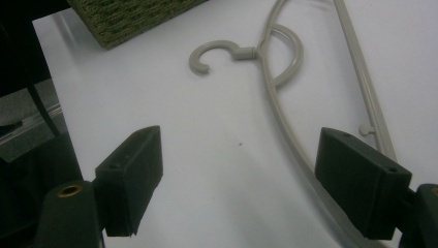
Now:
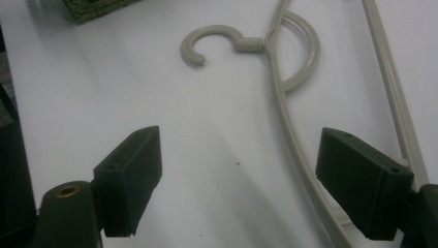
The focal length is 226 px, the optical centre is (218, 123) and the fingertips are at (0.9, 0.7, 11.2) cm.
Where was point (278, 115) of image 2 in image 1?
[271, 107]
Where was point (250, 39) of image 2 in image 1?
[245, 49]
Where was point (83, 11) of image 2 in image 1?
[108, 40]
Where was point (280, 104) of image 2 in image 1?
[271, 97]
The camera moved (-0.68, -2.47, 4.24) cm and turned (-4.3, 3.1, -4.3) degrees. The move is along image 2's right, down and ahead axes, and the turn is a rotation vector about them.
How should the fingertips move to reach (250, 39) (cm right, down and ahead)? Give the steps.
In image 1: (245, 49)
Lens distortion: small
With the camera's turn undone = (245, 49) rotated by (4.3, -3.1, 4.3) degrees = (239, 32)
Disparity in x = 239 - 250 = -11 px
Pixels from centre = 239 - 218 = 21 px
Depth = (focal length * move right - pixels from centre * move ahead) / disparity = (226 * (-0.68) - 21 * 4.24) / (-11) = (-153.68 - 89.04) / (-11) = -242.72 / (-11) = 22.1 cm
Right of the camera = (x - centre x) * depth / focal length = (250 - 218) * 22.1 / 226 = 3.1 cm
Down from the camera = (y - centre y) * depth / focal length = (39 - 123) * 22.1 / 226 = -8.2 cm
From the fingertips = (right, down, depth) - fingertips = (3.1, -8.2, 22.1) - (0.9, 0.7, 11.2) = (2.2, -8.9, 10.9) cm
If I closed now, would that point be between the fingertips? no
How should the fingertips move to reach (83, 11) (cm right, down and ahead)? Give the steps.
In image 1: (108, 40)
Lens distortion: small, but the parallax is too slight for a reliable depth
Depth by eye ~ 25.8 cm
Right of the camera ~ -15.7 cm
Down from the camera ~ -13.0 cm
From the fingertips = (right, down, depth) - fingertips = (-15.7, -13.0, 25.8) - (0.9, 0.7, 11.2) = (-16.6, -13.7, 14.6) cm
If I closed now, would that point be between the fingertips? no
